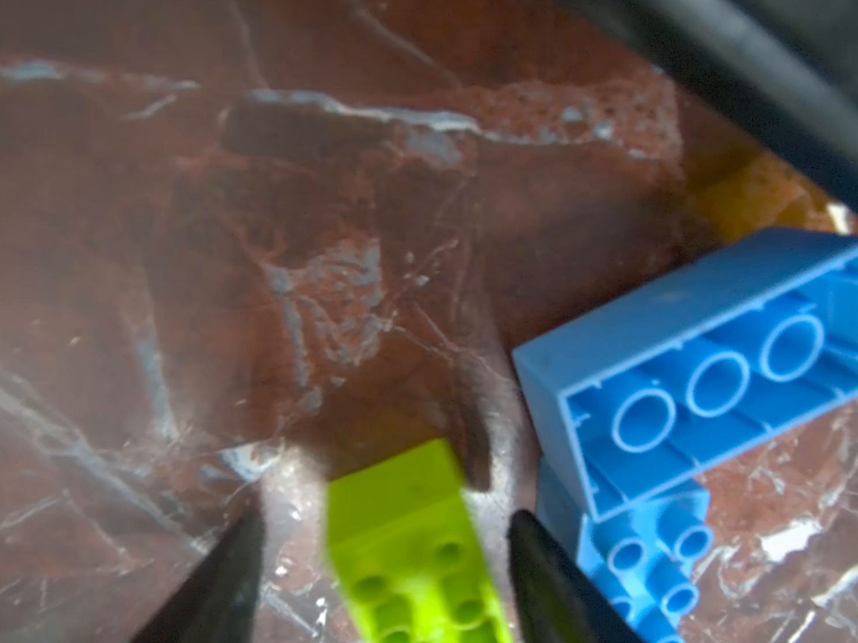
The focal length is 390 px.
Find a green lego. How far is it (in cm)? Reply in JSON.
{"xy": [420, 595], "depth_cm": 7.9}
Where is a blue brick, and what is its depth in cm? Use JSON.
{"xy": [730, 351], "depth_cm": 7.3}
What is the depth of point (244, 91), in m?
0.07
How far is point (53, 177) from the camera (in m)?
0.07
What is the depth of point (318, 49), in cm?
6.9
